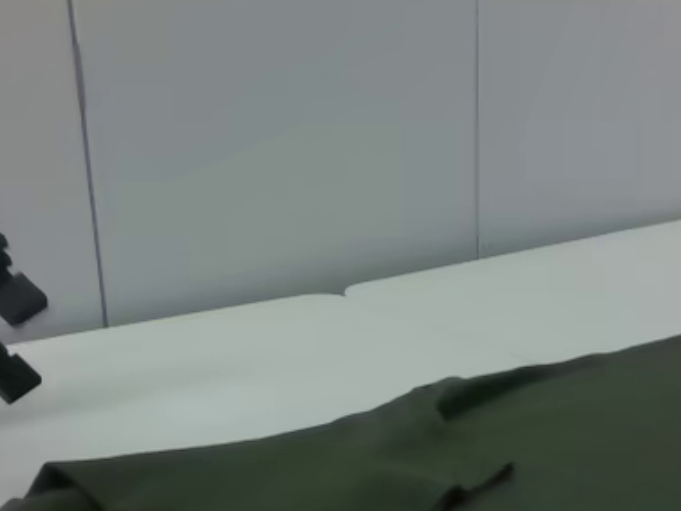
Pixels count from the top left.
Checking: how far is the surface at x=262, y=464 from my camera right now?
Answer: 22.0 inches
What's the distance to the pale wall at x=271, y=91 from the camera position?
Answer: 37.6 inches
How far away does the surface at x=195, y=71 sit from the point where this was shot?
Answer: 36.1 inches
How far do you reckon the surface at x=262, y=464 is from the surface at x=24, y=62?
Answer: 17.1 inches
